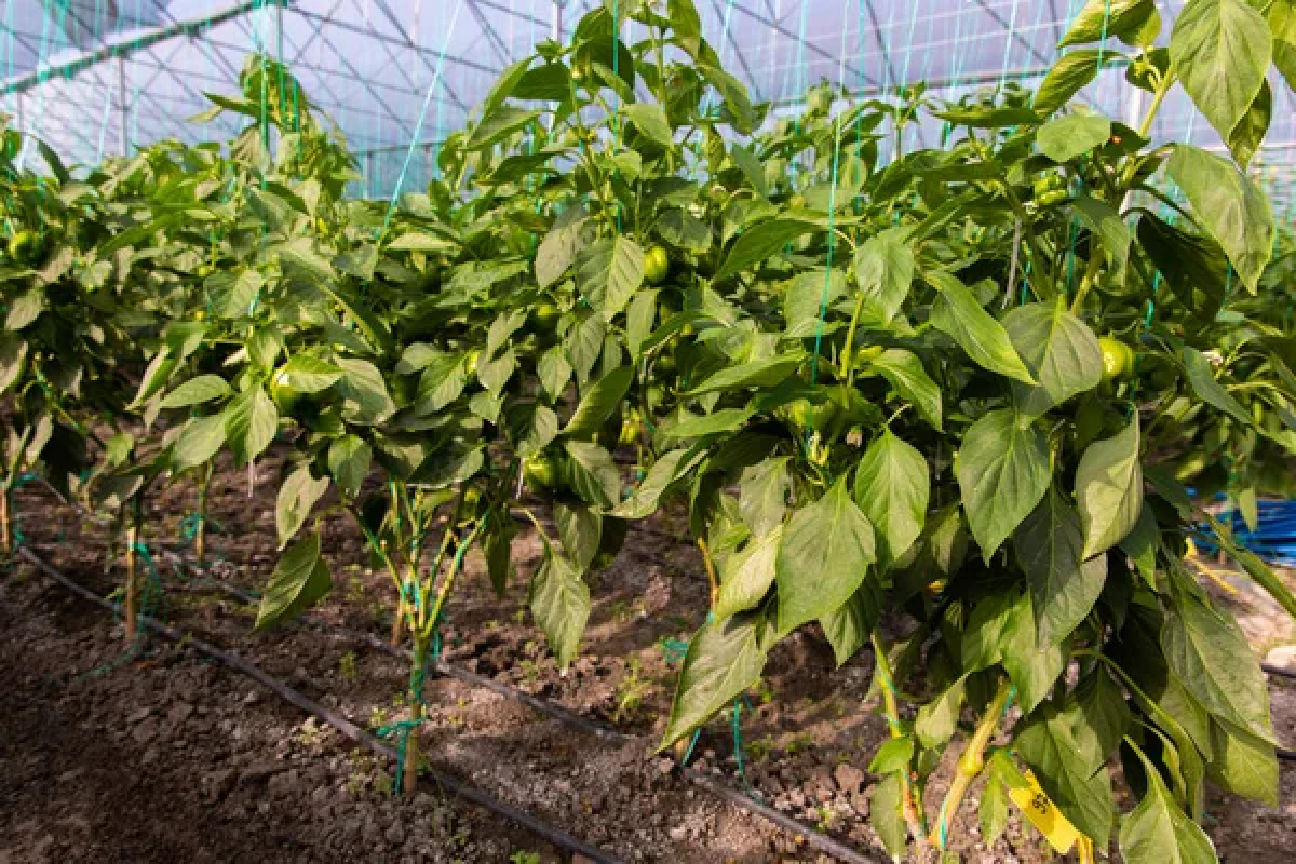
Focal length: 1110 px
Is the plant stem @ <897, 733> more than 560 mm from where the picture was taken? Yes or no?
yes
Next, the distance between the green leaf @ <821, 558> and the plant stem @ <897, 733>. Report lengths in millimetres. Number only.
322
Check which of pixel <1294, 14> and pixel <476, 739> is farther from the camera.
pixel <476, 739>
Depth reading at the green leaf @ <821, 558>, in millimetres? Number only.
864
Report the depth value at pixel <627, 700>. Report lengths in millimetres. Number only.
1628
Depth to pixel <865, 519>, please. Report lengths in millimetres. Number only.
866
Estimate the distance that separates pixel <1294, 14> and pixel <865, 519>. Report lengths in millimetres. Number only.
496
